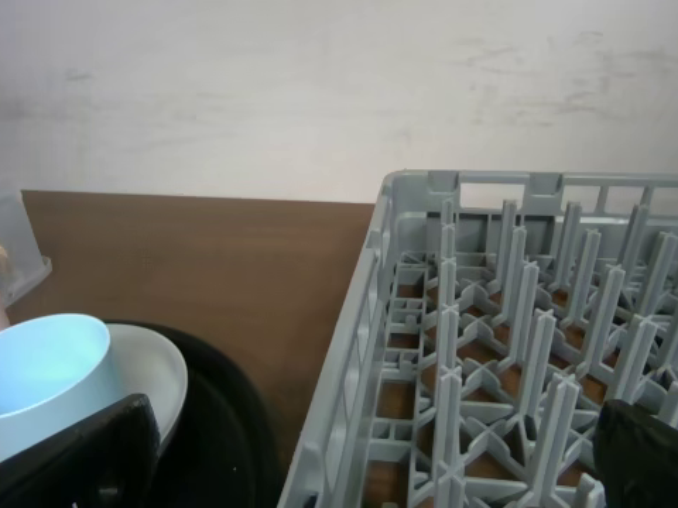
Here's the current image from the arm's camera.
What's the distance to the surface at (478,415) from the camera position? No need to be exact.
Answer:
about 29 cm
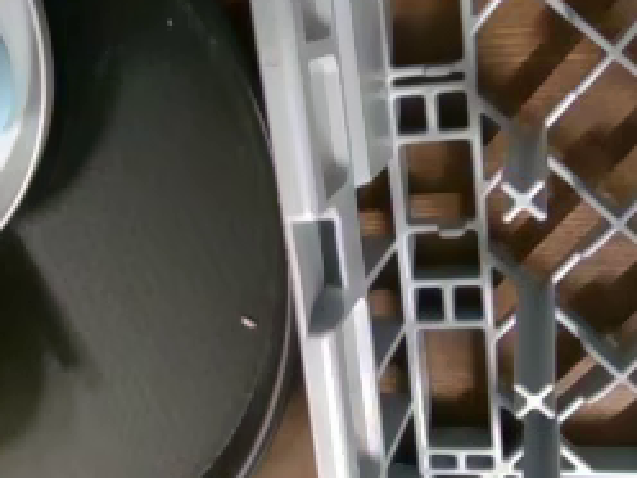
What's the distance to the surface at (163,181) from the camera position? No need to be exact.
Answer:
about 33 cm
